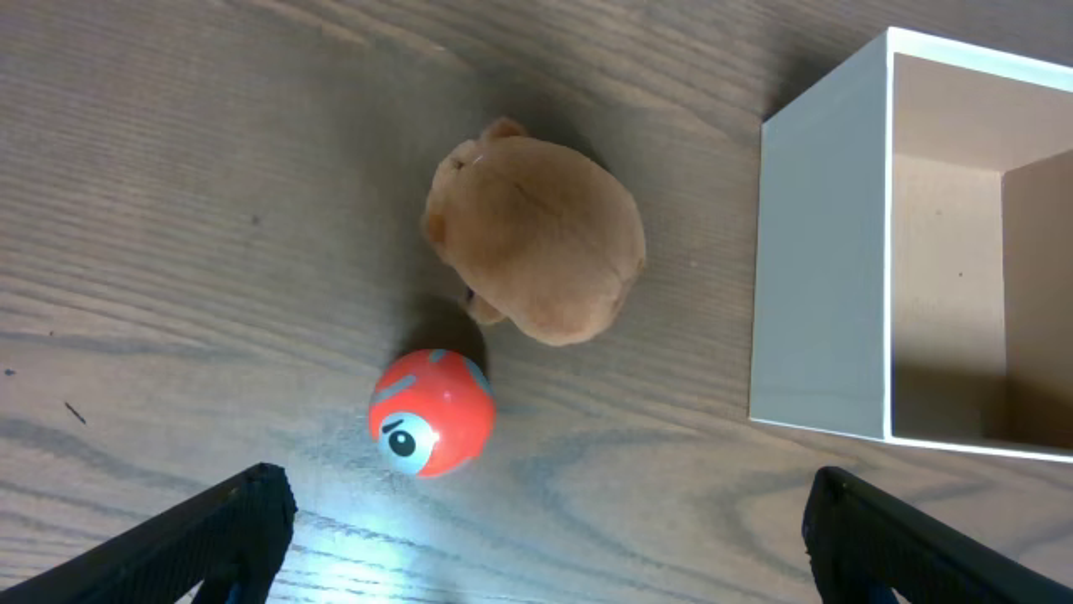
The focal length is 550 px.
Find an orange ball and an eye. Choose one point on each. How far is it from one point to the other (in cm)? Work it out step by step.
Orange ball: pixel (433, 408), depth ≈ 23.2 cm
Eye: pixel (408, 435), depth ≈ 23.1 cm
Difference in the image plane ≈ 1.5 cm
Depth difference = 23.2 − 23.1 = 0.1 cm
Total distance = √(difference in the image plane² + depth difference²) = √(1.5² + 0.1²) = 1.5 cm
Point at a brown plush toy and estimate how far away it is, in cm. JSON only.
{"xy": [530, 223], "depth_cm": 23.0}
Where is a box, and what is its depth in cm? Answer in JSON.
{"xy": [914, 326], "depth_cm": 34.5}
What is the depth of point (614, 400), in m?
0.31
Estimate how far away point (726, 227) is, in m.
0.33
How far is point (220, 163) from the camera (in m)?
0.28
